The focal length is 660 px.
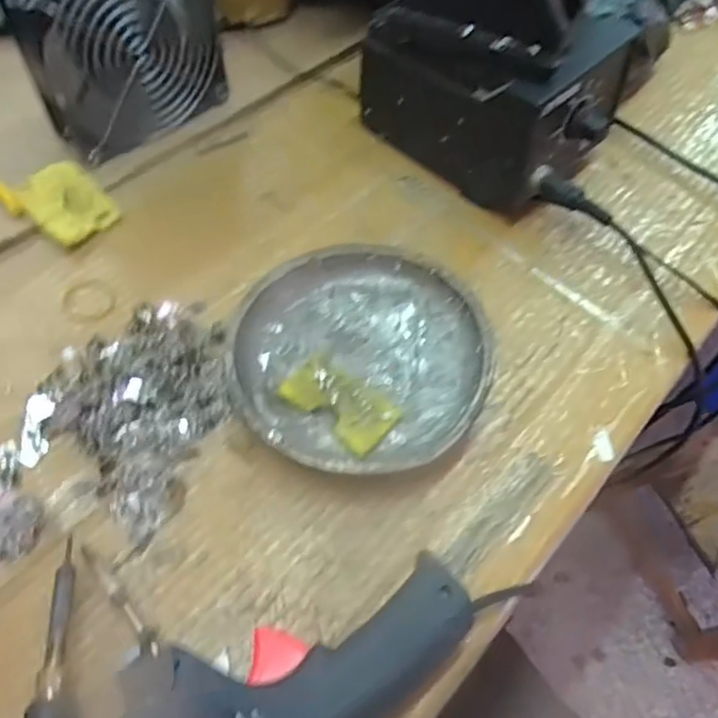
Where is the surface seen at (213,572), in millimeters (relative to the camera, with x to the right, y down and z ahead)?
(-70, 103, 318)

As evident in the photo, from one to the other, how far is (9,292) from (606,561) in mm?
982

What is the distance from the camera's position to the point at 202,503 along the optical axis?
1.097ft

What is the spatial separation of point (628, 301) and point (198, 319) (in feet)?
0.870

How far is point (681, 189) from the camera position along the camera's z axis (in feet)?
1.527

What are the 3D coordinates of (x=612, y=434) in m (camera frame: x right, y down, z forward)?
(0.141, 0.042, 0.367)

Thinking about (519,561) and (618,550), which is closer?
(519,561)

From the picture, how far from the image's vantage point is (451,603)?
11.48 inches

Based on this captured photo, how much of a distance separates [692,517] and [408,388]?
26.73 inches

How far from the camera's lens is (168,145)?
0.460 meters

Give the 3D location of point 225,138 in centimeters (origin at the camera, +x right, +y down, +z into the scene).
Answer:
(-9.5, -15.6, 46.9)

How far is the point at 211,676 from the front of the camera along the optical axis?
0.878 feet

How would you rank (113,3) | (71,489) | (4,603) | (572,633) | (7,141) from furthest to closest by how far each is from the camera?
(572,633), (7,141), (113,3), (71,489), (4,603)

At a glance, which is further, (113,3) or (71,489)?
(113,3)

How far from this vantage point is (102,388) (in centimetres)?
35.4

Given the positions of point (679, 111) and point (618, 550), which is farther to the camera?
point (618, 550)

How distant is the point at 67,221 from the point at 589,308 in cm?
33.1

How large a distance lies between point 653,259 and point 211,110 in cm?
32.1

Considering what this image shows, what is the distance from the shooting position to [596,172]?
1.552ft

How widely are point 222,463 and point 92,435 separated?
6.9 centimetres

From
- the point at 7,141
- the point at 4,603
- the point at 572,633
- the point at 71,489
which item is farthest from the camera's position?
the point at 572,633

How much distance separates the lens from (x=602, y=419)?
1.220 feet

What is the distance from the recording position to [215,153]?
0.462m
